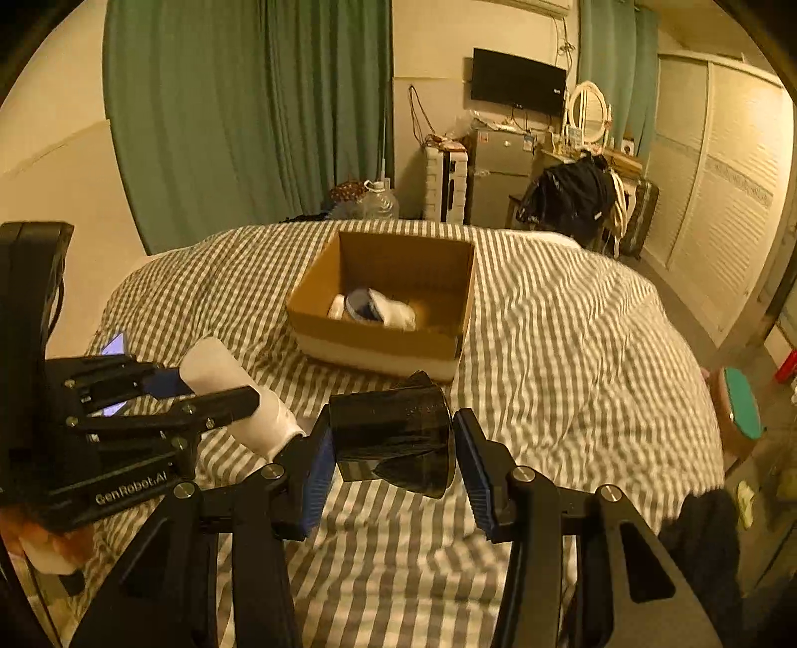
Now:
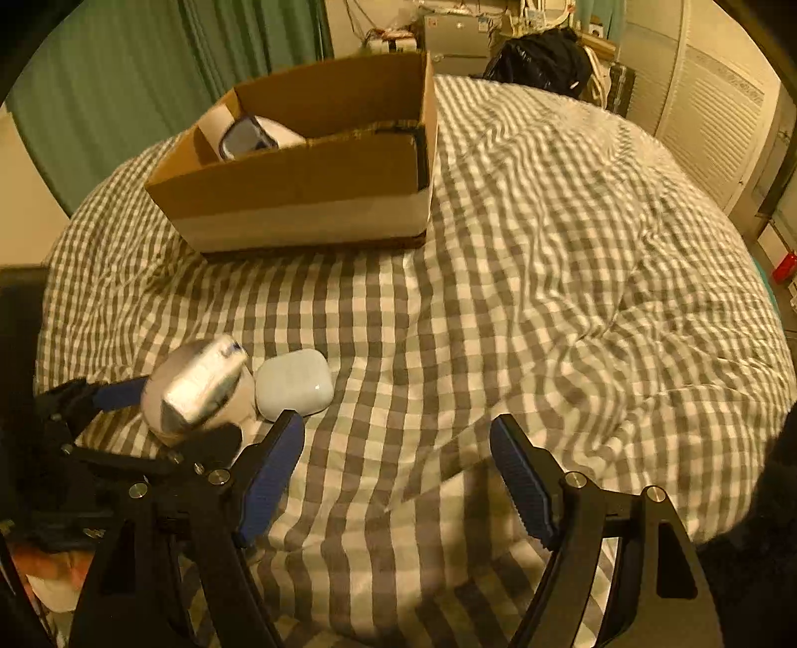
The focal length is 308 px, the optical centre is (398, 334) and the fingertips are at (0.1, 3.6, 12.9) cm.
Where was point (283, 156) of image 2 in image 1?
[386, 331]
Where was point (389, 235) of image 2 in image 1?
[433, 377]
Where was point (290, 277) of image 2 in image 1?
[370, 390]
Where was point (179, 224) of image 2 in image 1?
[302, 337]
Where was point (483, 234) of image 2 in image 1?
[486, 384]
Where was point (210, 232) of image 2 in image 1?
[322, 349]
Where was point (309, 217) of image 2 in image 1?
[389, 360]
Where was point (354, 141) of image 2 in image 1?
[426, 334]
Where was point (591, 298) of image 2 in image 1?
[547, 425]
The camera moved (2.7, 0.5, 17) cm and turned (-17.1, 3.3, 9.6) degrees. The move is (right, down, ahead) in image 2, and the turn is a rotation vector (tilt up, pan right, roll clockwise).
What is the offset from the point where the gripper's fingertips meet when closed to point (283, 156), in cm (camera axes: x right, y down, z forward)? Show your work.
Same point in image 1: (386, 331)
Lens distortion: too large to triangulate
Depth by eye ≈ 14.6 cm
Right of the camera ≈ -6.6 cm
Down from the camera ≈ -10.2 cm
From the fingertips = (right, down, depth) - fingertips = (-6.6, -10.2, 14.6) - (0.1, 3.6, 12.9) = (-6.7, -13.8, 1.7) cm
Would closing now pinch that exact spot? no
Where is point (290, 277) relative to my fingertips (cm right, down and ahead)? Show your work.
Same point in image 1: (370, 390)
Lens distortion: too large to triangulate
Depth by eye ≈ 21.8 cm
Right of the camera ≈ -8.1 cm
Down from the camera ≈ -4.3 cm
From the fingertips = (right, down, depth) - fingertips = (-8.1, -4.3, 21.8) - (0.1, 3.6, 12.9) = (-8.2, -7.9, 8.9) cm
Would closing now pinch that exact spot? no
